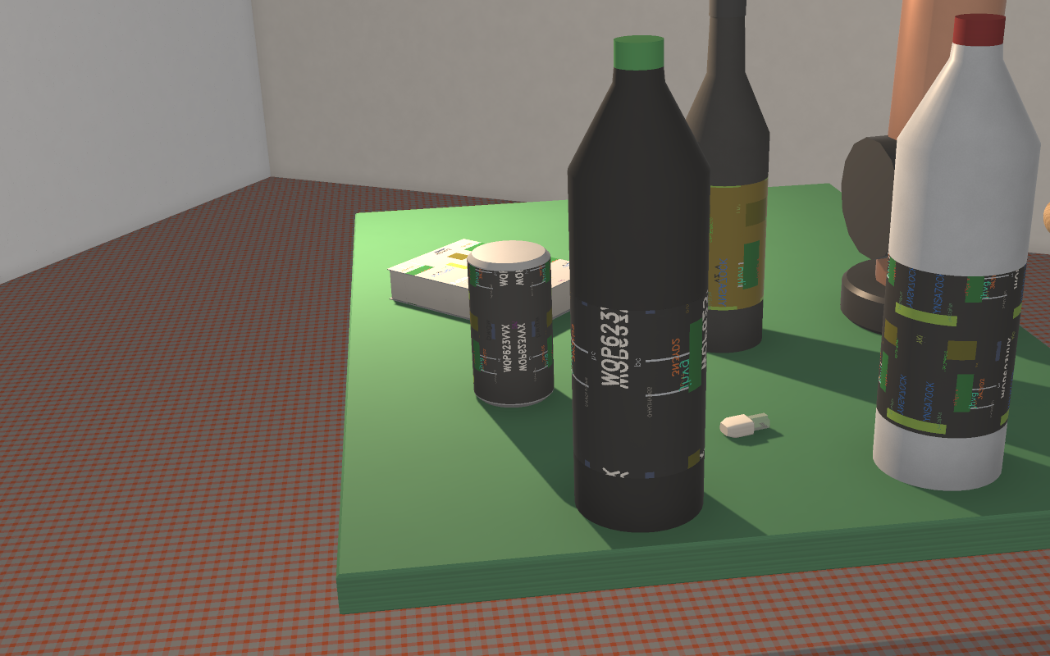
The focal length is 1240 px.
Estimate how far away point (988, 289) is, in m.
0.793
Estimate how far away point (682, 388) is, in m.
0.780
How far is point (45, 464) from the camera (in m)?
2.924
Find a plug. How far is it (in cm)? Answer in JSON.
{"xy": [744, 425], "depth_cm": 92.8}
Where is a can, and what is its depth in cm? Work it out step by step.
Position in the image: (511, 322)
Opposite edges: (508, 240), (512, 406)
Span in pixels = √((512 − 508)² + (406 − 240)²) = 166 px
Actual span ≈ 13.3 cm
Distance from the camera = focal length × actual span ÷ span in pixels = 1240 × 13.3 ÷ 166 = 99.3 cm
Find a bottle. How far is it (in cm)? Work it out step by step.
Position in the image: (639, 302)
Opposite edges: (639, 35), (639, 532)
Span in pixels = 532 − 35 = 497 px
Actual span ≈ 31.5 cm
Distance from the camera = focal length × actual span ÷ span in pixels = 1240 × 31.5 ÷ 497 = 78.6 cm
